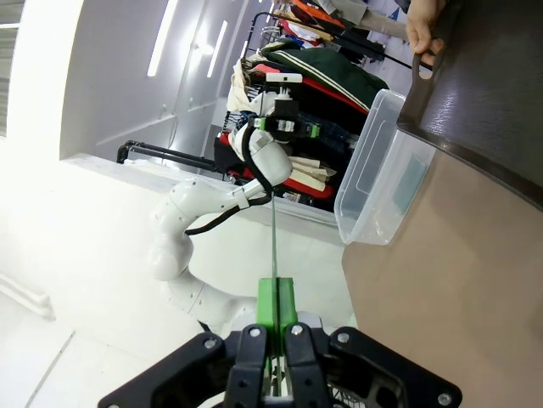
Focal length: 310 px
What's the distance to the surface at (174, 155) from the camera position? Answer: About 215.0 centimeters.
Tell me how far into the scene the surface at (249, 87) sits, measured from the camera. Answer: About 174.0 centimeters.
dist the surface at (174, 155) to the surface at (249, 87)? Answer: About 78.7 centimeters.
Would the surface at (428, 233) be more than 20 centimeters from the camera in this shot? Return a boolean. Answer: True
